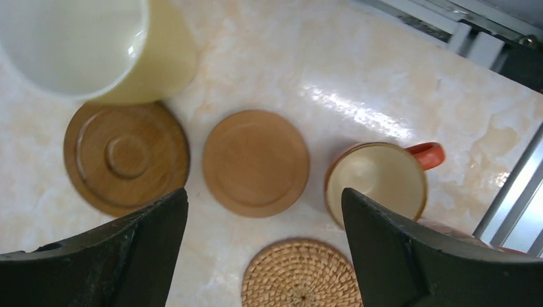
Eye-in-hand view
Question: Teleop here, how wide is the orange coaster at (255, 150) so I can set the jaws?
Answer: Approx. 8.9 cm

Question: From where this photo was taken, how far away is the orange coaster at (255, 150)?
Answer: Approx. 22.9 cm

